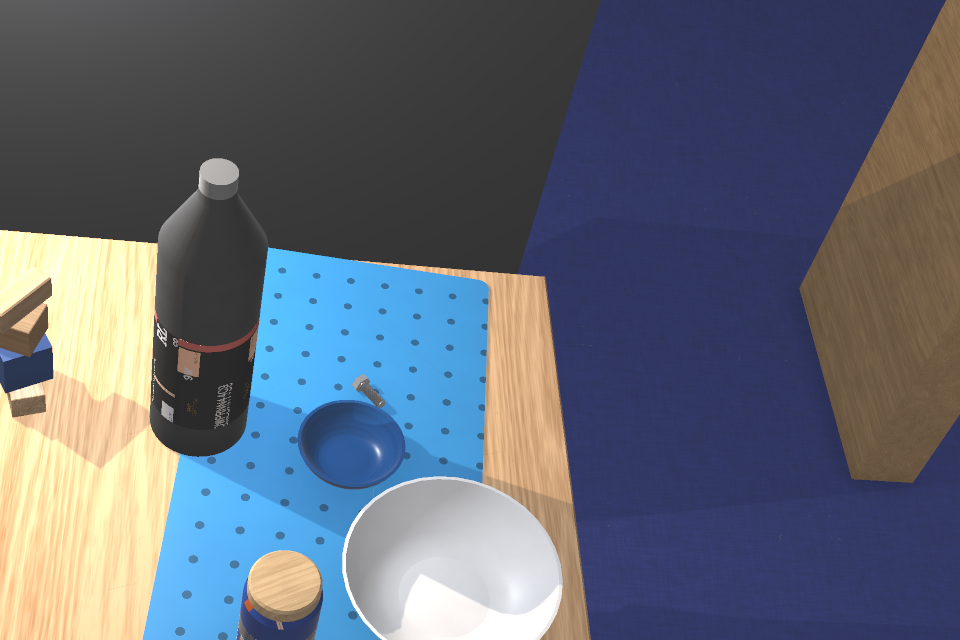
| camera depth of the bottle @ (206, 316) | 1.22m |
| spatial distance the bottle @ (206, 316) to the bolt @ (368, 390) | 0.25m |
| d(the surface at (278, 104), the bowl @ (451, 564)) | 0.54m |
| camera depth of the bowl @ (451, 564) | 1.33m |
